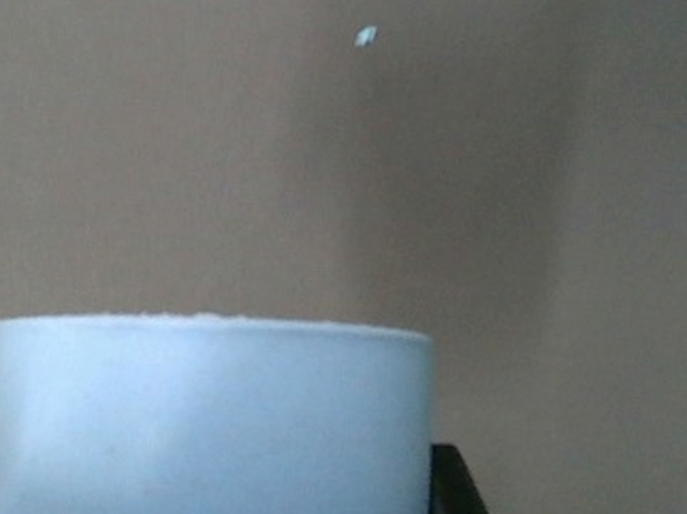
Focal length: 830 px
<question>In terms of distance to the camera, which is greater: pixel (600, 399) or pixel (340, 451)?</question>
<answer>Farther: pixel (600, 399)</answer>
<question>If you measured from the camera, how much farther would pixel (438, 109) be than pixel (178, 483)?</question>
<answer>By about 0.206m.</answer>
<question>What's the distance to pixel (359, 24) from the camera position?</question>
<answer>It's about 0.301m away.</answer>
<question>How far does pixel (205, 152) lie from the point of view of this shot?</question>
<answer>Roughly 0.302m.</answer>
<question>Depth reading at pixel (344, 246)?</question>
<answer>It's roughly 0.311m from the lens.</answer>
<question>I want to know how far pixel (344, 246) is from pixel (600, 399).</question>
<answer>About 0.112m.</answer>
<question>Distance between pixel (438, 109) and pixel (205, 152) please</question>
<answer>They're about 0.087m apart.</answer>
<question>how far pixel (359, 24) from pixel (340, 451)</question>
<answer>It comes to 0.223m.</answer>
